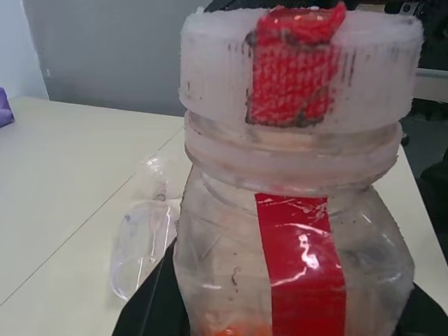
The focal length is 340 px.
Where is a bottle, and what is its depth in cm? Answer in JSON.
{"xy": [269, 94], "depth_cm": 5.9}
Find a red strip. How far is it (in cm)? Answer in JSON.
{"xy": [305, 270], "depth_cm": 5.6}
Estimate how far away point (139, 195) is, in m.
0.433
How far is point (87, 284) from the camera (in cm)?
31.1
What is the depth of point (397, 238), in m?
0.065
